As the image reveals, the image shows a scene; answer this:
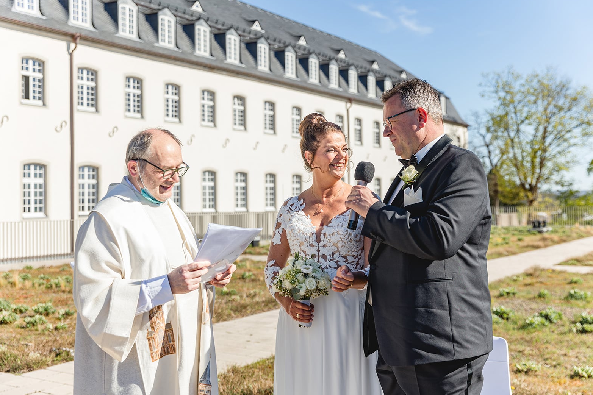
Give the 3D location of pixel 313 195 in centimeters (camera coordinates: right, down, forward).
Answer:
(12, -1, 396)

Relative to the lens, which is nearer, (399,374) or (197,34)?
(399,374)

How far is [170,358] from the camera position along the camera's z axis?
10.0ft

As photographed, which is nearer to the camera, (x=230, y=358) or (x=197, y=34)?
(x=230, y=358)

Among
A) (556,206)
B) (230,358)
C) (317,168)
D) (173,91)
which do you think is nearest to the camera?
(317,168)

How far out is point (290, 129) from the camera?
31903 mm

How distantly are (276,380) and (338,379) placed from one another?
0.54 metres

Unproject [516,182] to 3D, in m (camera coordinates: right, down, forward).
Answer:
(19.78, -1.33, 48.51)

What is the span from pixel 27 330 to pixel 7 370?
231cm

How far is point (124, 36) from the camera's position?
2351cm

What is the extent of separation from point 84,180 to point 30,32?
583cm

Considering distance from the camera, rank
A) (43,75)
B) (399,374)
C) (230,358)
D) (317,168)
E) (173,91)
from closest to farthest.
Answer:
(399,374) → (317,168) → (230,358) → (43,75) → (173,91)

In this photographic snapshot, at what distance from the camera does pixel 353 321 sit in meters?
3.58

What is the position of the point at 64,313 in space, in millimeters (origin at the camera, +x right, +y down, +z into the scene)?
(-4004, 1999, 9289)

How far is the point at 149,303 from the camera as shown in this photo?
2.85 m

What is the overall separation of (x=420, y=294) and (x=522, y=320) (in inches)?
270

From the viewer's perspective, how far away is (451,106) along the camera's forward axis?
49905 mm

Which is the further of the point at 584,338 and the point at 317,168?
the point at 584,338

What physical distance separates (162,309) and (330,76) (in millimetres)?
34399

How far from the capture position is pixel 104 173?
2201 cm

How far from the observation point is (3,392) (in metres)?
5.36

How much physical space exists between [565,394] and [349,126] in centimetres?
3223

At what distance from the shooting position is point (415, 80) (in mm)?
2972
